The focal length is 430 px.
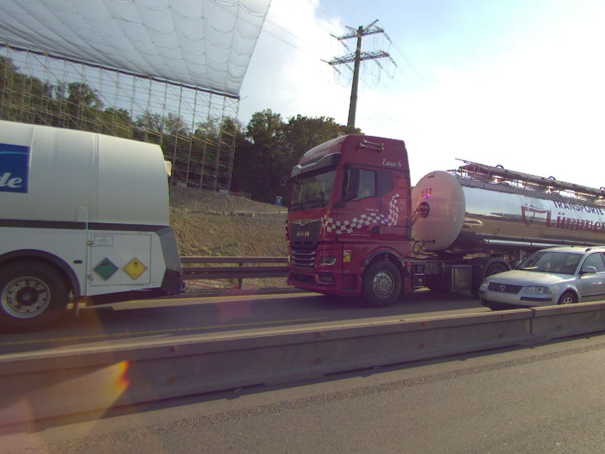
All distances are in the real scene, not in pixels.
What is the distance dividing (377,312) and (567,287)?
3757 millimetres

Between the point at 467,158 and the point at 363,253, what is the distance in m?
4.21

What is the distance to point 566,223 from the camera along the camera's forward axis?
1313 cm

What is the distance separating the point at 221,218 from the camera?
229 feet

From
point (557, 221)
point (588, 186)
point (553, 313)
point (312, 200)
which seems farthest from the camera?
point (588, 186)

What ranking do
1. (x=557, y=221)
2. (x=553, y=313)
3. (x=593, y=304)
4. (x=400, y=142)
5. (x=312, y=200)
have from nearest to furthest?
(x=553, y=313), (x=593, y=304), (x=312, y=200), (x=400, y=142), (x=557, y=221)

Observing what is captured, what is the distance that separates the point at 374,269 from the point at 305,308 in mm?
1811

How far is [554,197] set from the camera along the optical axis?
13.9 m

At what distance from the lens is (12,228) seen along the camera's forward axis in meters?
6.70

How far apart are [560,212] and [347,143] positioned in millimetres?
8164

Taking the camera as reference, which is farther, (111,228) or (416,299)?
(416,299)

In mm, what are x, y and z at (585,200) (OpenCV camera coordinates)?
(10403, -943, 14845)

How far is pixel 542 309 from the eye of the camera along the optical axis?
6366mm

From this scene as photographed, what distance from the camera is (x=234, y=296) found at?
1014 centimetres

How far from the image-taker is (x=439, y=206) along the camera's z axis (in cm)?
1118

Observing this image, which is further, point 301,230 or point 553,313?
point 301,230

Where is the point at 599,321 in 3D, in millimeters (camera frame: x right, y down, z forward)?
(5257, 1607, 7050)

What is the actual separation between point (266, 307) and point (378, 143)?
169 inches

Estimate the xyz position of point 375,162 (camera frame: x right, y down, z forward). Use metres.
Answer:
(1.65, -1.39, 9.53)

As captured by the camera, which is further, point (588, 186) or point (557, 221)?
point (588, 186)

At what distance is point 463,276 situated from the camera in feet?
35.5

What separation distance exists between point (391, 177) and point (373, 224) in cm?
118

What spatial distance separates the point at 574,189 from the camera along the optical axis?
14.5m
